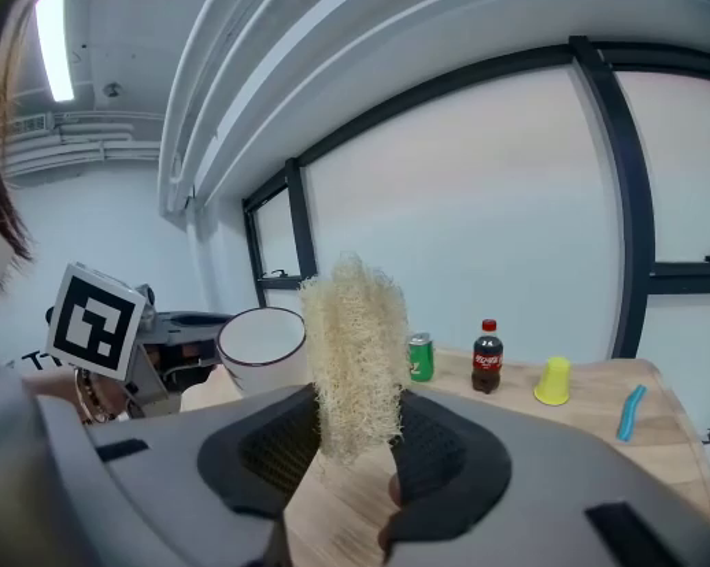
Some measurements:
At which pixel can you see a cream loofah scrubber, and how far away, in feet?
Answer:
354,354, 0.3ft
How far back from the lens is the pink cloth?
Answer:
I don't see a pink cloth.
What depth does the camera see pixel 233,254 at?
Answer:
~6.0ft
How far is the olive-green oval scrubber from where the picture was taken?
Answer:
I can't find the olive-green oval scrubber in this picture.
